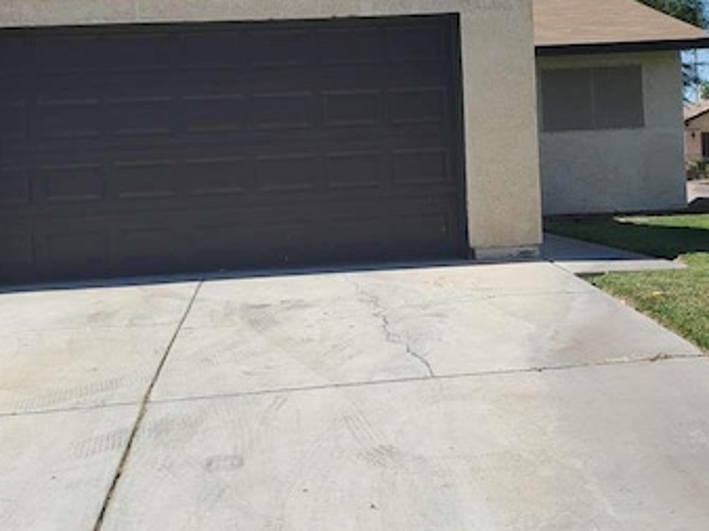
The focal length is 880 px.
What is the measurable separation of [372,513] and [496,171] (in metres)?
6.00

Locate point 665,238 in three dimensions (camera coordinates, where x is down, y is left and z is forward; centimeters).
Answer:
(-35, -389, 1095)

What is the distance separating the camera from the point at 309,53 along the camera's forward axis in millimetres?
9273

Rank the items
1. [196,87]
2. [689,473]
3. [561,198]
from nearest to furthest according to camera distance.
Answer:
1. [689,473]
2. [196,87]
3. [561,198]

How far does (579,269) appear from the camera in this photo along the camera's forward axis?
851 centimetres

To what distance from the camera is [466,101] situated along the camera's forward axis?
363 inches

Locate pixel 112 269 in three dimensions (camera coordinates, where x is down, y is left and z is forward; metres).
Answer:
(0.03, 2.53, 9.35)

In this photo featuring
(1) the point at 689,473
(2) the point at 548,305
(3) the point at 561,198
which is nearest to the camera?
(1) the point at 689,473

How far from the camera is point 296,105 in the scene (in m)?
9.29

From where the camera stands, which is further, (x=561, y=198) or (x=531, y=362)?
(x=561, y=198)

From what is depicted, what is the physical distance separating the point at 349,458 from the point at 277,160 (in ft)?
17.6

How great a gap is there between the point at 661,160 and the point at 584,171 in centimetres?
148

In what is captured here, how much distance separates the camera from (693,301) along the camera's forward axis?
6.91 metres

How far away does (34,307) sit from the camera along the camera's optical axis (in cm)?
790

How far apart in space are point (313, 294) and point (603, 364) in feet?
10.0

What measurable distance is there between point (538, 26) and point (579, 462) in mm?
13163

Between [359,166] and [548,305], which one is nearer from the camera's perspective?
[548,305]

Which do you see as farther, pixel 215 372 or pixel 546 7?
pixel 546 7

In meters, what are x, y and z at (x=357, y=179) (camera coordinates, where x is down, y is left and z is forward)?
(-0.93, -0.04, 9.45)

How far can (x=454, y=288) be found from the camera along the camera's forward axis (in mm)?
7978

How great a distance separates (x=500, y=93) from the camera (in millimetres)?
9259

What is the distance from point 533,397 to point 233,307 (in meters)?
3.22

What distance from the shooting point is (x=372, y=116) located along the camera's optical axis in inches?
369
